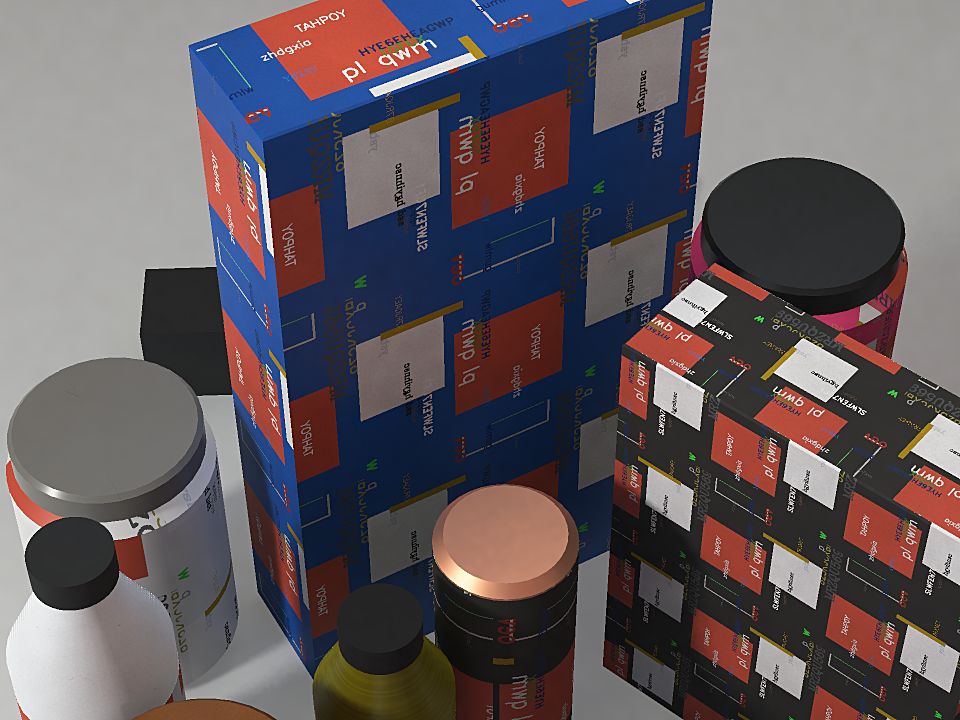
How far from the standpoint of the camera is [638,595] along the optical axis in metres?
0.865

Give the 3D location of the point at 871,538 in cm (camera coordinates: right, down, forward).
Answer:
(13.2, 6.0, 74.5)

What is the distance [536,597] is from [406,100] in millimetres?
185

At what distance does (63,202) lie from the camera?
3.651 ft

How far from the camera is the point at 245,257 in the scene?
2.503ft

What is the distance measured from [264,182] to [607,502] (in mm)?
279

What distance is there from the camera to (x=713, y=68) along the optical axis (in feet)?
3.882

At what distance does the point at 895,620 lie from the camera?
0.762 metres

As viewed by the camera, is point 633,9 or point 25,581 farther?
point 25,581

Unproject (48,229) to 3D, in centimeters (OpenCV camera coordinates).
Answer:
(-21.4, -6.5, 109.9)

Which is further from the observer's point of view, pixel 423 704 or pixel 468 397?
pixel 468 397

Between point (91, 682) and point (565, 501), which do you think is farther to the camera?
point (565, 501)

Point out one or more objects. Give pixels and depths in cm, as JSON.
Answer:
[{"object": "box", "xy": [437, 265], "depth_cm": 77.7}, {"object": "cube", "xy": [186, 327], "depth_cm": 99.3}]

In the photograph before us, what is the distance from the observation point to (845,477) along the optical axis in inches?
28.93

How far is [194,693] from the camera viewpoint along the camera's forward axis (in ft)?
2.978

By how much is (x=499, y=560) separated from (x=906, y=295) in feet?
1.175

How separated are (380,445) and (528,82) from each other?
16.1 cm

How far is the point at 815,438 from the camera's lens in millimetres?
745
